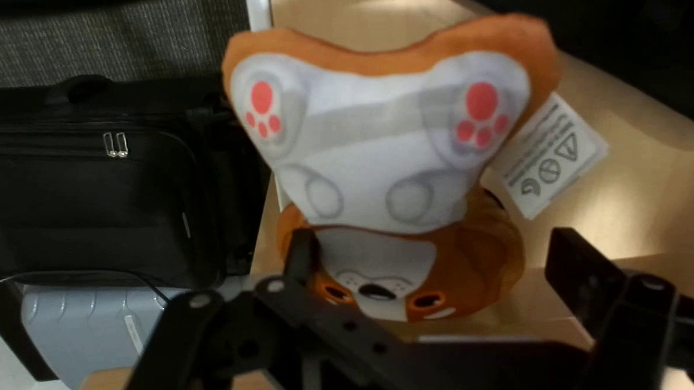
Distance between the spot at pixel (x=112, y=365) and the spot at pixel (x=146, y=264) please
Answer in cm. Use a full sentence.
distance from the spot at pixel (x=112, y=365) to the spot at pixel (x=146, y=264) is roughly 34.6 centimeters

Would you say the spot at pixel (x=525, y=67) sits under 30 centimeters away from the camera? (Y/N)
Y

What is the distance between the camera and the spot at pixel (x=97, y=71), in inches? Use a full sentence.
The spot at pixel (x=97, y=71) sits 33.2 inches from the camera.

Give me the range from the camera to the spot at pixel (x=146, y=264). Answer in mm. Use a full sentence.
The depth of the spot at pixel (x=146, y=264) is 801 millimeters.

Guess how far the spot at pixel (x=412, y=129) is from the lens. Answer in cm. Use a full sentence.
The estimated depth of the spot at pixel (x=412, y=129) from the camera is 11.4 centimeters.

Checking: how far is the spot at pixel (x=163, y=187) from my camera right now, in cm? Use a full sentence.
The spot at pixel (x=163, y=187) is at a depth of 71.4 centimeters.

